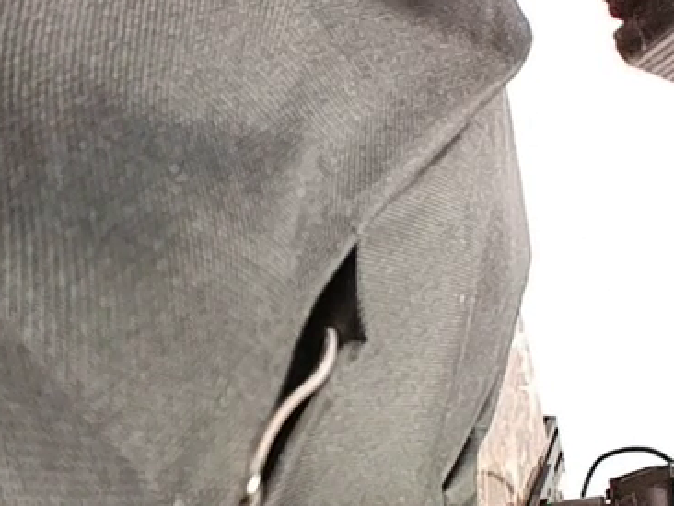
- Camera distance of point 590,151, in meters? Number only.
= 0.672
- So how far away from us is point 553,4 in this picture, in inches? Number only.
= 26.4
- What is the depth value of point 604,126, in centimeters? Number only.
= 66.2
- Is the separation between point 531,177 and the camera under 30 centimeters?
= no
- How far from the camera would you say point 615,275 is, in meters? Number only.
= 0.670
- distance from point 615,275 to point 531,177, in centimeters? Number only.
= 14.4
